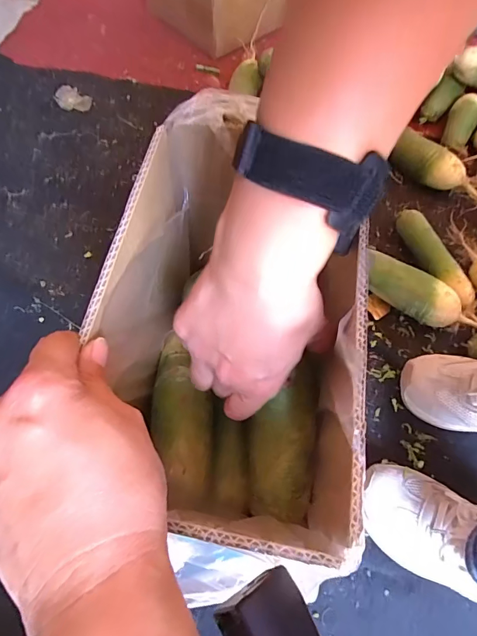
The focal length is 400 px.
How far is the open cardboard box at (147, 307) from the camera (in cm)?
29.3
